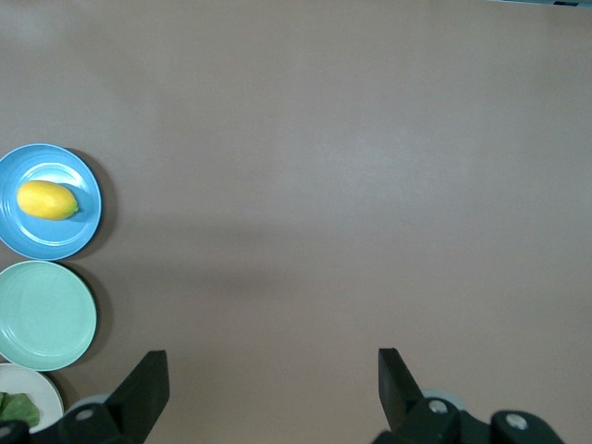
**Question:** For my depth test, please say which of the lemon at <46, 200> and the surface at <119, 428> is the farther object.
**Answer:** lemon at <46, 200>

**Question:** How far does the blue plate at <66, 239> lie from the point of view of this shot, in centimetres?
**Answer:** 61.8

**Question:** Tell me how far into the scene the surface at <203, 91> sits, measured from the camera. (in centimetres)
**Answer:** 59.6

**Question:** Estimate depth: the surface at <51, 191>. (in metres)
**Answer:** 0.568

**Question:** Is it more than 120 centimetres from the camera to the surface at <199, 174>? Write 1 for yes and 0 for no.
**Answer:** 0

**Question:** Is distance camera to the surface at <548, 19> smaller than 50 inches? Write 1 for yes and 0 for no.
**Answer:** 1

